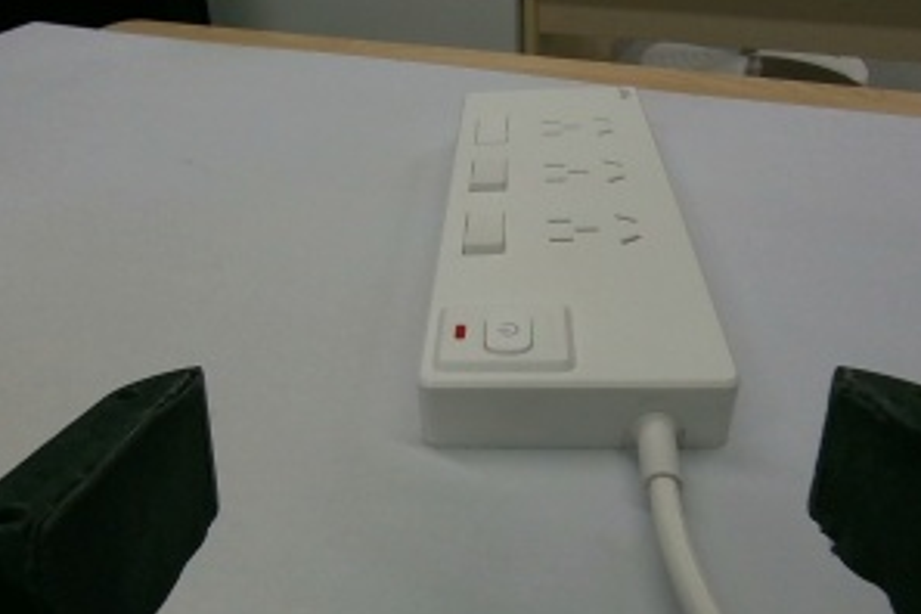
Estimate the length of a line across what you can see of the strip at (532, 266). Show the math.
Physical size ≈ 8.3 cm
Edge pixels: (438, 266), (699, 266)
Size in the image = 699 − 438 = 261 px
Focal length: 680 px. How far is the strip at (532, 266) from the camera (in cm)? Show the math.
Distance from the camera = focal length × physical size ÷ size in the image = 680 × 8.3 ÷ 261 = 21.6 cm
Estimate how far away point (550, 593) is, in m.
0.158
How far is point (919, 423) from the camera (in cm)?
7.6
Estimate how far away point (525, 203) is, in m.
0.252
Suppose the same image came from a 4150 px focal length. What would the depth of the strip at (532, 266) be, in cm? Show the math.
Distance from the camera = focal length × physical size ÷ size in the image = 4150 × 8.3 ÷ 261 = 132.0 cm
